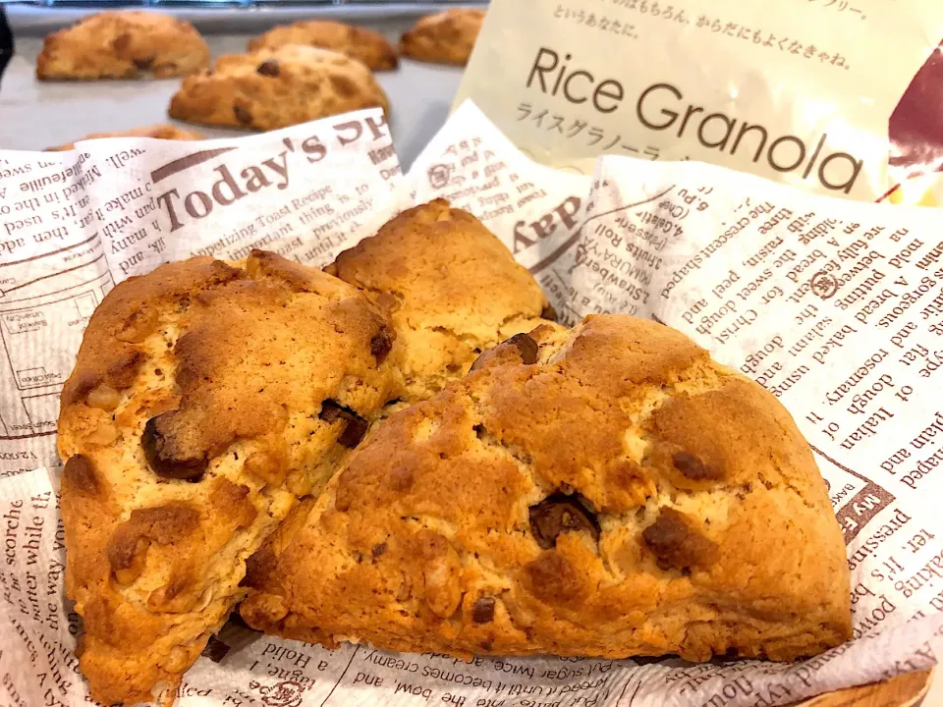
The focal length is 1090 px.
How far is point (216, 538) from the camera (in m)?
0.184
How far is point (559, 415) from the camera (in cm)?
18.4
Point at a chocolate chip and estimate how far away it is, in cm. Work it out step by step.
Location: (678, 542)
Opposite edges: (649, 525), (712, 563)
Span in the image = sqrt((712 - 649)**2 + (563 - 525)**2) = 74 px
Actual span ~ 1.2 cm
Depth = focal length * actual span / span in the image = 1090 * 1.2 / 74 = 17.7 cm
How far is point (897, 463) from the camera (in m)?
0.203
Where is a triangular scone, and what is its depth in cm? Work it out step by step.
Location: (570, 513)
Opposite edges: (250, 562), (825, 493)
Span in the image = sqrt((825 - 250)**2 + (562 - 493)**2) = 579 px
Actual span ~ 9.6 cm
Depth = focal length * actual span / span in the image = 1090 * 9.6 / 579 = 18.1 cm
